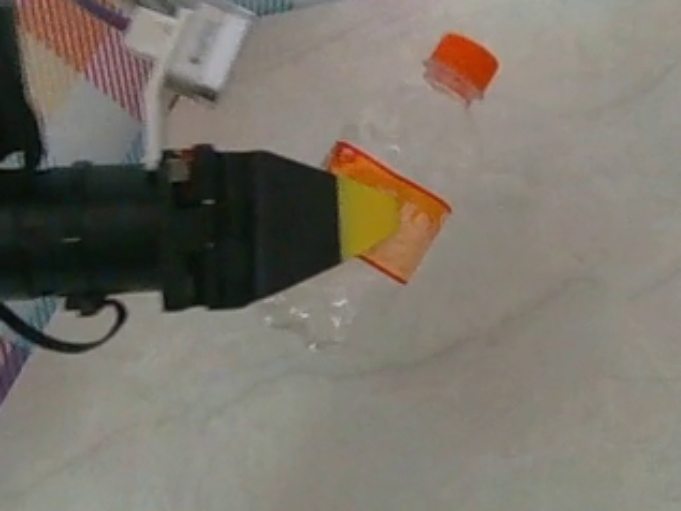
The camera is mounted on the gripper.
Which sits further from the lens, point (611, 76) or point (138, 417)? Format: JSON -> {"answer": "point (138, 417)"}
Report the depth value at point (142, 35). [inches] Format: JSON -> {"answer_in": 14.3}
By what amount is point (65, 479) deeper than point (505, 434), in inches? Format: JSON -> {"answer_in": 8.5}
Roughly how far is point (505, 434) from point (585, 318) in the actual scene, in inches? Format: JSON -> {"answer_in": 2.9}
Which of point (29, 482) and point (585, 318) is at the front, depth-wise? Format: JSON -> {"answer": "point (585, 318)"}
